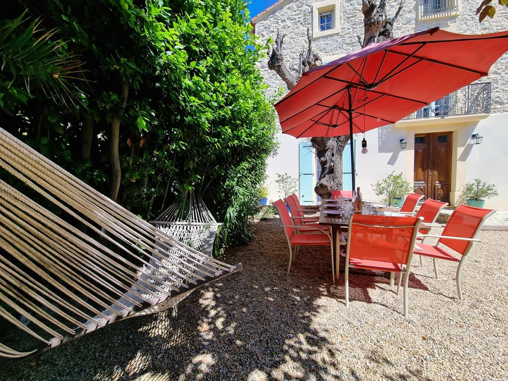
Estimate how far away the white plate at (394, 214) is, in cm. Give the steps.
Endpoints: (383, 213), (405, 215)
Actual size ≈ 24.3 cm
Apparent size = √((405 − 383)² + (215 − 213)²) = 22 px
Focal length ≈ 210 px
Depth = focal length × actual size / apparent size = 210 × 24.3 / 22 = 232.0 cm
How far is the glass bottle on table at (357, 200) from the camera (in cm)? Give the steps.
Endpoints: (358, 186), (357, 213)
Actual size ≈ 28.9 cm
Apparent size = √((358 − 357)² + (213 − 186)²) = 27 px
Depth = focal length × actual size / apparent size = 210 × 28.9 / 27 = 224.8 cm
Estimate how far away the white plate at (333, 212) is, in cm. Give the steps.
Endpoints: (323, 212), (341, 212)
Actual size ≈ 19.9 cm
Apparent size = 341 − 323 = 18 px
Depth = focal length × actual size / apparent size = 210 × 19.9 / 18 = 232.2 cm
